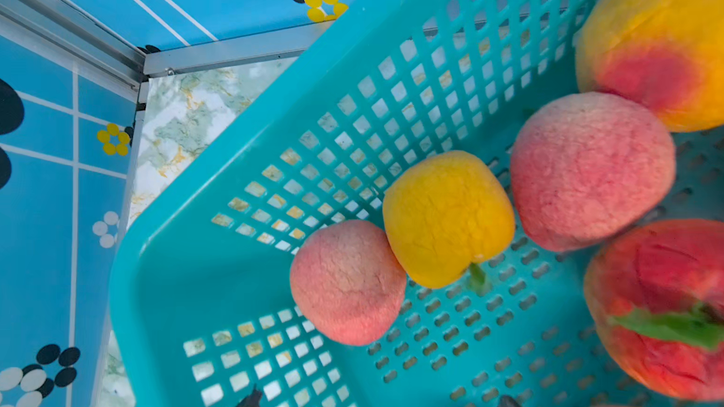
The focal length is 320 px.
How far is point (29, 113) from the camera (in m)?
0.27
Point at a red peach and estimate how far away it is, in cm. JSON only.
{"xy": [696, 311], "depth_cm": 11.1}
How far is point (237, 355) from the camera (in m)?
0.16
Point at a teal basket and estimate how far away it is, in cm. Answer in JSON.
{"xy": [159, 272], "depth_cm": 13.7}
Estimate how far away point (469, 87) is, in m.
0.17
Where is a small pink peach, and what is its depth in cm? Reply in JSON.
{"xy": [347, 281], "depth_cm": 15.3}
